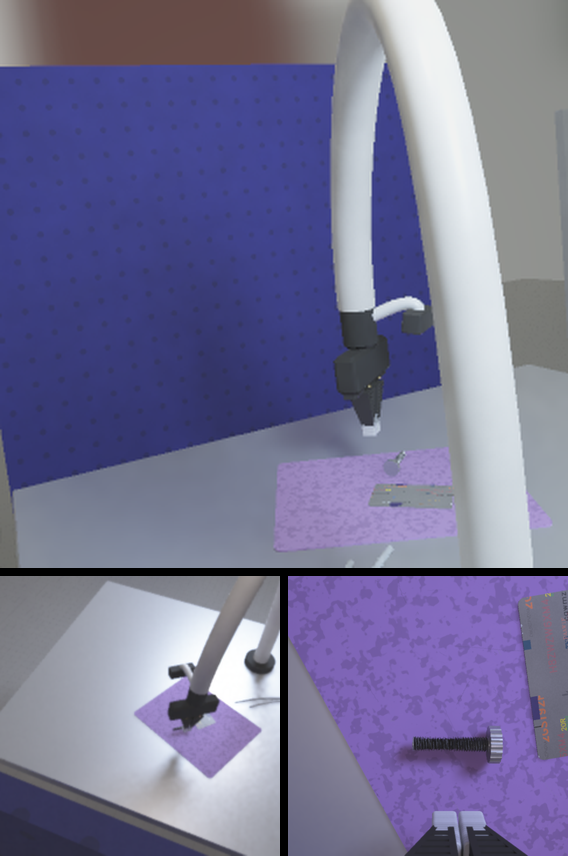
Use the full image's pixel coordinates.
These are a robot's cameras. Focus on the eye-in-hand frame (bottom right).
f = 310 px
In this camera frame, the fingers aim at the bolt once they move up.
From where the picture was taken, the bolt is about 15.3 cm away.
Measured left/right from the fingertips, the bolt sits 0.7 cm to the right.
